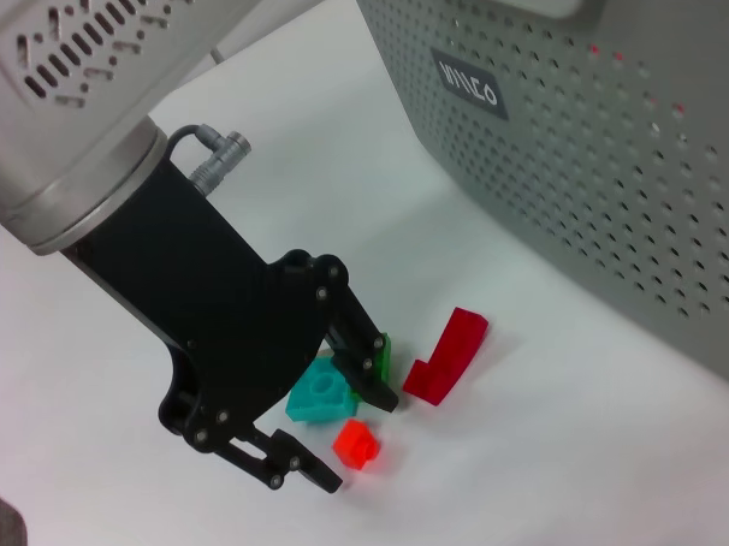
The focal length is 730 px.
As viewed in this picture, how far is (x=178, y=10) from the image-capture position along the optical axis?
0.181 m

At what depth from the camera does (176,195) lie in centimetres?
20.8

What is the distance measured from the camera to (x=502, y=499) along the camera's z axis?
284 millimetres

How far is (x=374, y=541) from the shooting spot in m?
0.294

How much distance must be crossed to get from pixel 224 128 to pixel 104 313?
19.6 centimetres

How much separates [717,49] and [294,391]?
0.780 ft

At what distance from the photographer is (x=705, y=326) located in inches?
10.10

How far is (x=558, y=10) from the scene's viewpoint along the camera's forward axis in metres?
0.200

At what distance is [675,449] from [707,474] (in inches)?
0.56

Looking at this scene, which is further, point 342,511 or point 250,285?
point 342,511

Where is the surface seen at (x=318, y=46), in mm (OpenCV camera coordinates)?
(-41, -199, 643)

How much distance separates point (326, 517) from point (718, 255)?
18.7 cm

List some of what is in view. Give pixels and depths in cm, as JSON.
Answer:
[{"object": "small red block", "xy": [356, 443], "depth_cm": 31.3}, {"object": "teal block", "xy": [322, 392], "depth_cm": 33.9}]

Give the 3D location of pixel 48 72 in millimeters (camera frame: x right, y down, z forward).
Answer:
(-72, -46, 169)

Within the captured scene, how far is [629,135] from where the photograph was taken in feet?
0.726

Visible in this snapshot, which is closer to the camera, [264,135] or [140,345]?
[140,345]

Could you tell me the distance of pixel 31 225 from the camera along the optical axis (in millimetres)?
184

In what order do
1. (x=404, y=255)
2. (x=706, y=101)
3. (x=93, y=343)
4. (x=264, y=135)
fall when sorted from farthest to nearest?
(x=264, y=135) > (x=93, y=343) > (x=404, y=255) > (x=706, y=101)
